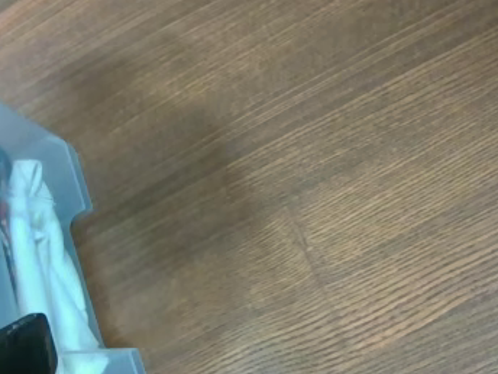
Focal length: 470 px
claw tip to the cream garment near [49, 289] distance = 233 millimeters
